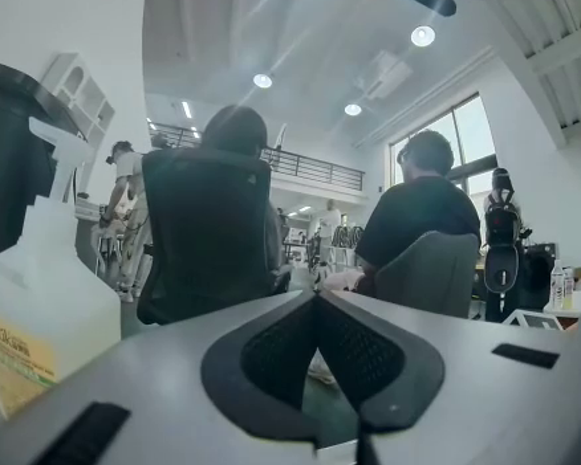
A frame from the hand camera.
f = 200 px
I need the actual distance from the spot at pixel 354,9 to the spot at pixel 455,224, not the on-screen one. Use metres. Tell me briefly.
Roughly 5.09 m.
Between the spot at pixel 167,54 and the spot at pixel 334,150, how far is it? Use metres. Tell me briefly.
Roughly 6.08 m.
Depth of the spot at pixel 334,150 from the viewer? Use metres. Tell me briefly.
The camera is 6.34 m from the spot at pixel 334,150.
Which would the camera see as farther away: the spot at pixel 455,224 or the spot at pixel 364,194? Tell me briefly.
The more distant is the spot at pixel 364,194.
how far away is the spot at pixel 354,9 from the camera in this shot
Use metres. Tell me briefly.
The depth is 2.47 m.
